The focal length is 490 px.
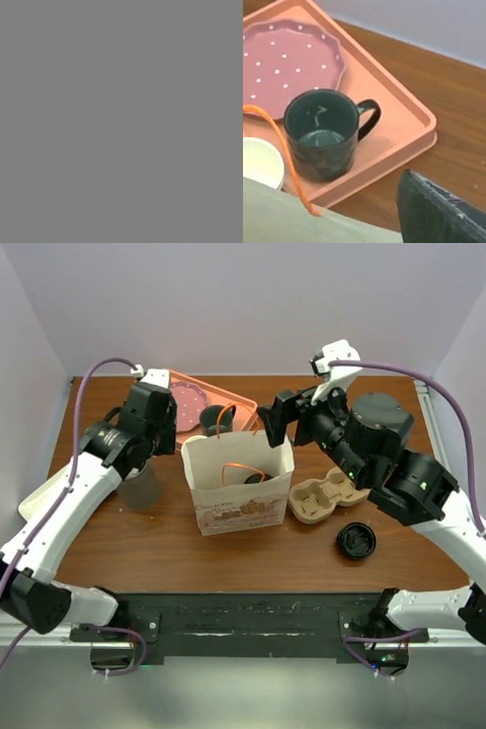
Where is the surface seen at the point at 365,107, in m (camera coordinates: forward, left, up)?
(0.610, 0.000, 0.017)

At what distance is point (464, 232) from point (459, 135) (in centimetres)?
61.7

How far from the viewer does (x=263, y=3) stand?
2.835 feet

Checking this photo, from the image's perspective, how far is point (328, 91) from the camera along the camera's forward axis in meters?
0.613

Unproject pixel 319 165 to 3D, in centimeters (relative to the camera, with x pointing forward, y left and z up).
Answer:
(59.4, 5.5, -5.3)

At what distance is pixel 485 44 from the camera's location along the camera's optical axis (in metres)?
0.760

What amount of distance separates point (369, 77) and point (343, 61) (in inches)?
1.82

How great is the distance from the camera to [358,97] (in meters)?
0.723

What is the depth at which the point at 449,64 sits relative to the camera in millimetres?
790

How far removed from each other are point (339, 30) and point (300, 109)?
0.207m

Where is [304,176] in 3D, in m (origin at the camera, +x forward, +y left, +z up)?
(0.626, 0.077, -0.070)

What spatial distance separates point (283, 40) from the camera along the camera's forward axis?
766 millimetres

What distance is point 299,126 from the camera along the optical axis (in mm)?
613

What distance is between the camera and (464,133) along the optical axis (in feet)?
2.335

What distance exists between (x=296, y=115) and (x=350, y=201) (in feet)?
0.439

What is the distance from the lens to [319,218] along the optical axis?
345mm

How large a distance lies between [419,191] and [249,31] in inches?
26.85
